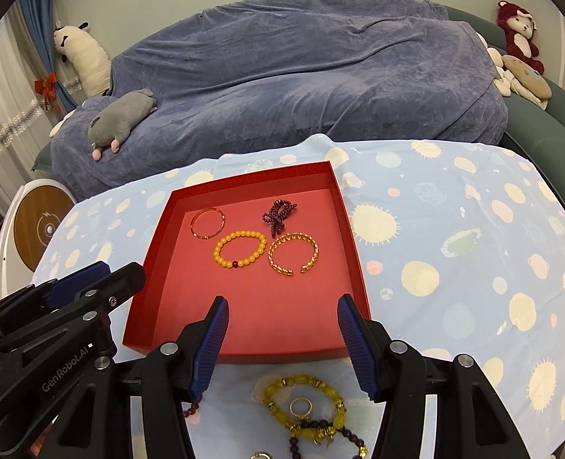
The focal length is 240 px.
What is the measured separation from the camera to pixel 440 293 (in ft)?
0.708

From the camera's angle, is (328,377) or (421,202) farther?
(421,202)

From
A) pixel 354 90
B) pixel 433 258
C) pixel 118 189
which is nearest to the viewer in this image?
pixel 433 258

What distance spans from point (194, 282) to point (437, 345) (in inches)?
11.28

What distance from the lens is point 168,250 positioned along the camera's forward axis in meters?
0.311

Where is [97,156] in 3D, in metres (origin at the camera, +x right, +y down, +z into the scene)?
(-0.882, -0.363, 0.864)

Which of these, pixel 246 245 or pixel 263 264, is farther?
pixel 246 245

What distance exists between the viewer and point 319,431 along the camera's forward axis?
0.500ft

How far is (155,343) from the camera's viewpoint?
0.235 metres

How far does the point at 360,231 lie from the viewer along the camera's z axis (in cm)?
28.8

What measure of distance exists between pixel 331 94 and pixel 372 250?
709 millimetres

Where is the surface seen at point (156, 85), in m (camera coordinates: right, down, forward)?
(-0.737, -0.856, 1.096)

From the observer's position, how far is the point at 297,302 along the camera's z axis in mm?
246

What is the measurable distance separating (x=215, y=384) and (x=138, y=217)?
0.340 metres

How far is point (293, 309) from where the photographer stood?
0.241 m

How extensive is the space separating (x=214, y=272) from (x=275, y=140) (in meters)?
0.658

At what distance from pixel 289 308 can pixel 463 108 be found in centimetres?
102.2

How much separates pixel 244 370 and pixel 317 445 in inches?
4.10

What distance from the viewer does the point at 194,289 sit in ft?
0.912

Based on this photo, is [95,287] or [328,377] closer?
[95,287]

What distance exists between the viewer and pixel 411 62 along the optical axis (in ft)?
2.597

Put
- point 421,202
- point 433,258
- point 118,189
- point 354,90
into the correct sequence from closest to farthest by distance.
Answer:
point 433,258
point 421,202
point 118,189
point 354,90

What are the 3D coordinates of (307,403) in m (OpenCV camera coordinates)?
(0.023, 0.156, 0.176)
